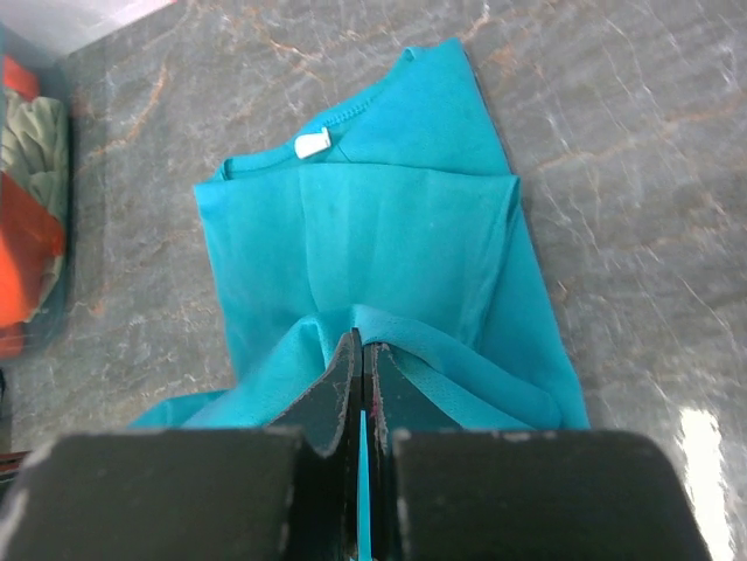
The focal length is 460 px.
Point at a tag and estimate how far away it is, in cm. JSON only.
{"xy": [307, 145], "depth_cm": 30.6}
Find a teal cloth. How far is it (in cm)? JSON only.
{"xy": [390, 234], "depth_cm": 27.5}
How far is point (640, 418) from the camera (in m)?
0.21
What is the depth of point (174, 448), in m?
0.03
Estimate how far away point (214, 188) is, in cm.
34.3
